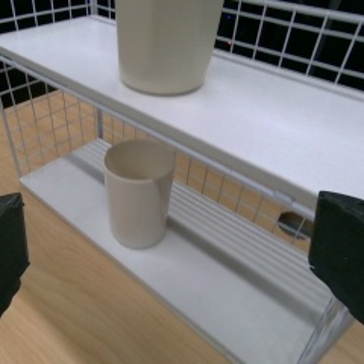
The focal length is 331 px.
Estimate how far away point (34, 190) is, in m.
0.438
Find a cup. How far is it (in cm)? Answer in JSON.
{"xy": [138, 195], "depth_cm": 30.7}
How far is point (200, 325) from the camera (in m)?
0.302
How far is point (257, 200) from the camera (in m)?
0.448
